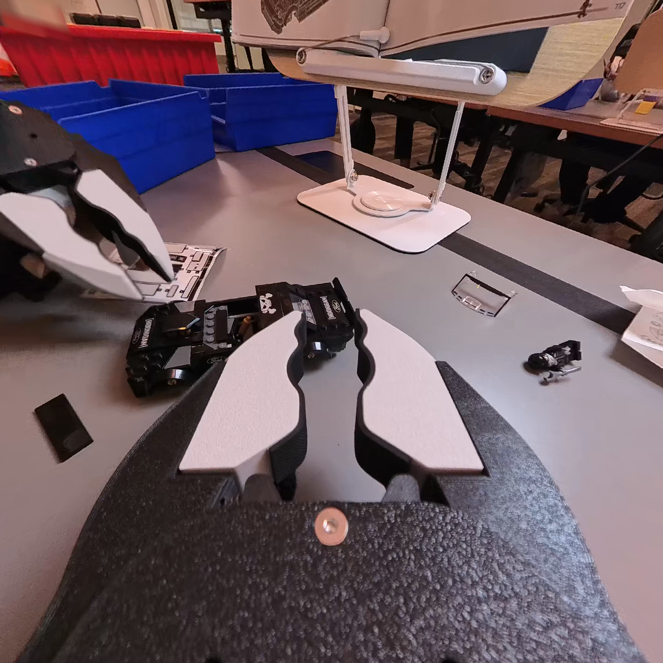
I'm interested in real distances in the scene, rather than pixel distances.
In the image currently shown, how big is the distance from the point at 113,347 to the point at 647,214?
341.7 cm

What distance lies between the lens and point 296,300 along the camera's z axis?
0.222 metres

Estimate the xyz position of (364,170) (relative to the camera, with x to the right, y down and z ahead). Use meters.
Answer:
(0.064, -0.312, 0.538)

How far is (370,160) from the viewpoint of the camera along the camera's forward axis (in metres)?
0.582

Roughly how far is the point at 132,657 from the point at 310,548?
26 mm

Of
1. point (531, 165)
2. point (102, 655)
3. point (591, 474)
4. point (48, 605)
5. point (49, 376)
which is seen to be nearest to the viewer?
point (102, 655)

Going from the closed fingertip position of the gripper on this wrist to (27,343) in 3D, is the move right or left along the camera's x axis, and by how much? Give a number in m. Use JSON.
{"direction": "left", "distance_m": 0.238}

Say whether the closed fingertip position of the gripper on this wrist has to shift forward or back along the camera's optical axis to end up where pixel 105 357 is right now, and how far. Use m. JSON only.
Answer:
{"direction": "forward", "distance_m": 0.068}

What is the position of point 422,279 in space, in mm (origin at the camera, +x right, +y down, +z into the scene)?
(99, -57, 301)

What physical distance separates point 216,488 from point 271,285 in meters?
0.176

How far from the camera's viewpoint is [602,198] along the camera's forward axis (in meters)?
1.600

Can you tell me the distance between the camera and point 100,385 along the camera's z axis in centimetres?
19.6

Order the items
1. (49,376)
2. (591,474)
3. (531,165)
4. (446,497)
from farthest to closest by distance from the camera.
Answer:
(531,165)
(49,376)
(591,474)
(446,497)

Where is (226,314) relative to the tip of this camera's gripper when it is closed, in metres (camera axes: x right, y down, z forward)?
(-0.080, -0.005, 0.068)

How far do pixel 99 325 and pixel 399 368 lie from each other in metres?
0.261

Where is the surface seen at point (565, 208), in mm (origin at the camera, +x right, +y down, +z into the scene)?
(1530, -808, 1822)

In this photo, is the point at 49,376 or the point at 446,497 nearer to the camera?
the point at 446,497

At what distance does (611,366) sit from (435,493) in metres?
0.265

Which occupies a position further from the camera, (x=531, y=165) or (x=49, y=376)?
(x=531, y=165)

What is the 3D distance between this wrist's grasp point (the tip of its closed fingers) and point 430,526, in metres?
0.106

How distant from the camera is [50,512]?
0.144 metres

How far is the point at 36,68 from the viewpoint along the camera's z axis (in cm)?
53.0

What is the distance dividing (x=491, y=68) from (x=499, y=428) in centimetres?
30.5

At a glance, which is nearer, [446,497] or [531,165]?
[446,497]

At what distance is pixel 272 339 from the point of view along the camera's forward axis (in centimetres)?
10.5

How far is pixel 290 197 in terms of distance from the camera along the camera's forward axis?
0.435 metres

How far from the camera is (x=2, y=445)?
166 mm
